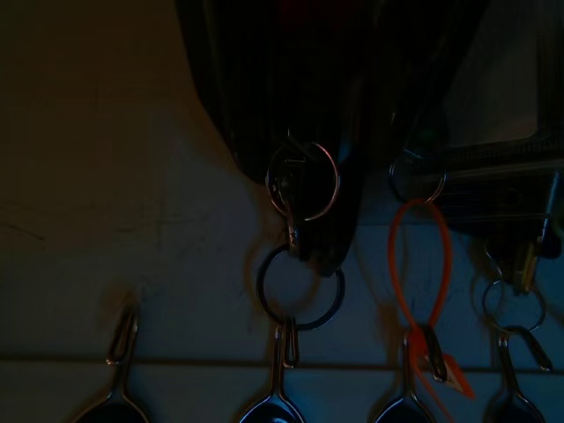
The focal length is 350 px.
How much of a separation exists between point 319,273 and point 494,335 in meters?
0.071

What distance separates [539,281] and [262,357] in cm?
11.0

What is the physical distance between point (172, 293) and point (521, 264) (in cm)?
11.4

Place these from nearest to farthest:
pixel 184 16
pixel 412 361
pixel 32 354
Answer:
pixel 184 16, pixel 32 354, pixel 412 361

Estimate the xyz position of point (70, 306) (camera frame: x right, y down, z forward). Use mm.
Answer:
(-60, 25, 98)

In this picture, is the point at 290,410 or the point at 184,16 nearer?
the point at 184,16

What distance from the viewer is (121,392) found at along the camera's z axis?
0.308ft

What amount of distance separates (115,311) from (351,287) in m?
0.073

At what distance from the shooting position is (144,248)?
0.106 metres

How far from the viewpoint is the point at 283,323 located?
109mm

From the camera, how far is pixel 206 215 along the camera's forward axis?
11.1cm

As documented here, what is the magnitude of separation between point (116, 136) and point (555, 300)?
0.168 meters

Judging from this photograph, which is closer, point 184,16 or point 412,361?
point 184,16

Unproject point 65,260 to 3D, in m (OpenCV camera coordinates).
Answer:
(-0.063, 0.013, 0.100)

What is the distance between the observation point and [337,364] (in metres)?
0.110

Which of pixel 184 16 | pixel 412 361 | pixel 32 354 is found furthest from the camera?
pixel 412 361

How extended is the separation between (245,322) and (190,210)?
0.128ft

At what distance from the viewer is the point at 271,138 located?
84 millimetres

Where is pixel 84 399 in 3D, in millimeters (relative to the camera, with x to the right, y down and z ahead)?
(-53, 49, 92)

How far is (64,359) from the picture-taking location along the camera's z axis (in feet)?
0.308

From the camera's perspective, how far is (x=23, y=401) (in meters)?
0.090

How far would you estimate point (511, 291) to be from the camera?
0.129m

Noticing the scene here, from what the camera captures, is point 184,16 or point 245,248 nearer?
point 184,16
